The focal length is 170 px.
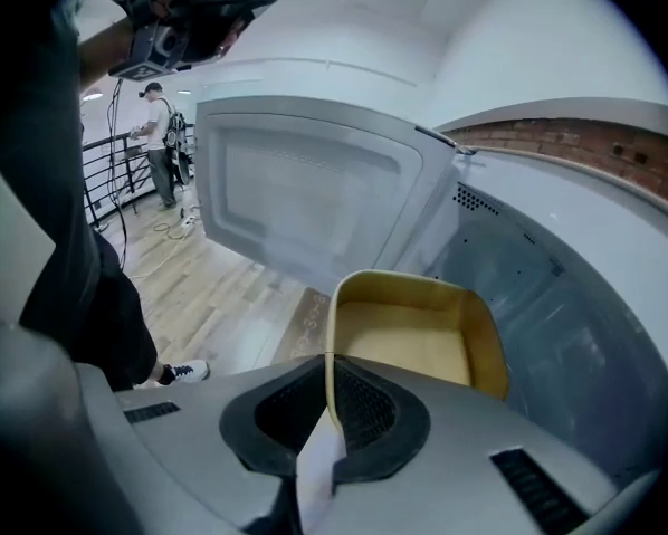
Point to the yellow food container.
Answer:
(411, 343)

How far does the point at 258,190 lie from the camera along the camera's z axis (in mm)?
213

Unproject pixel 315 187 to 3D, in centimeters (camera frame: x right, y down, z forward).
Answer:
(-2.2, -9.7, 19.2)

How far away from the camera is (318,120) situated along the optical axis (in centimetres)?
14.3

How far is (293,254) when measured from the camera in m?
0.262

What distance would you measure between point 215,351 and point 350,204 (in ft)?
3.422

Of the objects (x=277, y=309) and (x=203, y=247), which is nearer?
(x=277, y=309)

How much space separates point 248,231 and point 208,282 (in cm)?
112.5

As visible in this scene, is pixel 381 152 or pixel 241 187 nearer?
pixel 381 152

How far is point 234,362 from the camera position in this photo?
0.762 m

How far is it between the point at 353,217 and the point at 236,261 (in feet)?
4.366

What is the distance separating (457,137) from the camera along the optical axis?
0.991m

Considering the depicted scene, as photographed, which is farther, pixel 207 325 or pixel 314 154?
pixel 207 325

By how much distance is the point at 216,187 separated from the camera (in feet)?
0.743

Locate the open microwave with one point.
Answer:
(561, 318)

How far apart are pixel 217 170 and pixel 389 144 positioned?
24.6 centimetres

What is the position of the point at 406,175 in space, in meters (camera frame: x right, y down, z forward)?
(0.075, -0.096, 0.154)

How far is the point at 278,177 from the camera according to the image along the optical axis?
0.196m

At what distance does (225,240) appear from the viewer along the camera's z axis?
0.285 meters
